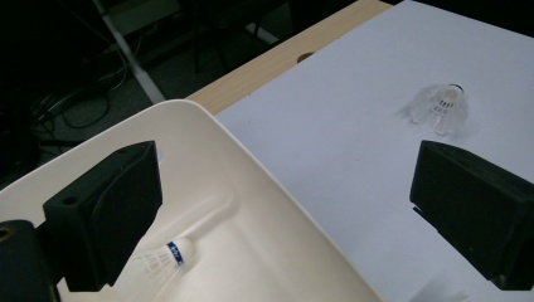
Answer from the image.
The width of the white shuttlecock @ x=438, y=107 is 75mm.
